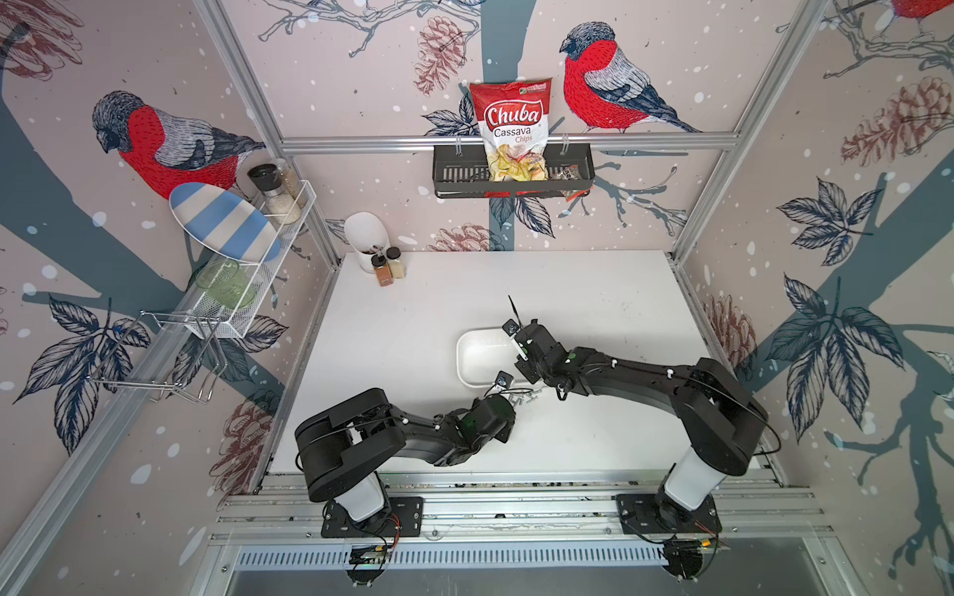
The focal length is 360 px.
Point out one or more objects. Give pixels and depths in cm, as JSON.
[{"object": "white utensil holder cup", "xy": [365, 232], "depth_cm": 112.9}, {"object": "brown spice bottle", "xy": [384, 276], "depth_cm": 112.9}, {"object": "yellow spice bottle", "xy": [395, 261], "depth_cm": 112.1}]
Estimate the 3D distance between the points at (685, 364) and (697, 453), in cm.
11.8
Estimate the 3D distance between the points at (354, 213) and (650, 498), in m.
1.071
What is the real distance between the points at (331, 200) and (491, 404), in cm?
81.5
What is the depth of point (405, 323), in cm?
108.7
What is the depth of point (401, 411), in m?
0.543
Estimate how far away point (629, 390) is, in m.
0.558
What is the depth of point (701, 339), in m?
1.028
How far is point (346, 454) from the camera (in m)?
0.450
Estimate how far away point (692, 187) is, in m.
1.110
